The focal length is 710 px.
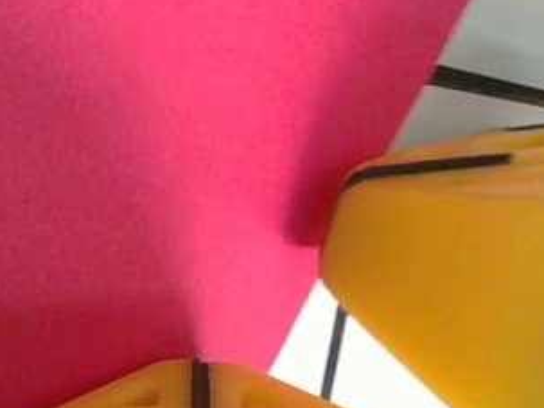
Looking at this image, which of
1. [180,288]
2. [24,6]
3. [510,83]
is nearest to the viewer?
[24,6]

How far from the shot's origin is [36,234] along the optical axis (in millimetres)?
73

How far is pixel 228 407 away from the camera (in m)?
0.080

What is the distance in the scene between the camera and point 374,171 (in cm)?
9.7

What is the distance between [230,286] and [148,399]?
21 millimetres

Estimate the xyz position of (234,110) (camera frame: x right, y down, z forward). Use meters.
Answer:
(-0.005, -0.012, 0.092)

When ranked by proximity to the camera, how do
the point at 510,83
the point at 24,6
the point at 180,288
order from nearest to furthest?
the point at 24,6 → the point at 180,288 → the point at 510,83

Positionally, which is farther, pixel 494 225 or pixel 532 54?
pixel 532 54

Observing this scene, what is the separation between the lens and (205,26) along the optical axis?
8.4 centimetres

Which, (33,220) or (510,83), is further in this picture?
(510,83)

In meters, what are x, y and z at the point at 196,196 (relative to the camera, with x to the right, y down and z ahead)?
(-0.010, -0.001, 0.090)

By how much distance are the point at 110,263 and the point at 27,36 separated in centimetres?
2.8

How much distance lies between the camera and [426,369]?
8.8 cm

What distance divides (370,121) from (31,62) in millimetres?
62

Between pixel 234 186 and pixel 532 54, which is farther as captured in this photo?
pixel 532 54

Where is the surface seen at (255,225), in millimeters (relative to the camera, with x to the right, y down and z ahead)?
(-2, 3, 100)

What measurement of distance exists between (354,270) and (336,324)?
0.118ft

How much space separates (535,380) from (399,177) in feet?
0.094

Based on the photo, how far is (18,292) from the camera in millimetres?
73

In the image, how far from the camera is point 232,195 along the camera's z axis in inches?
3.74

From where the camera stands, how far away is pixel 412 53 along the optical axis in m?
0.119

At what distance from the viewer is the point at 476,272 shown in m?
0.084
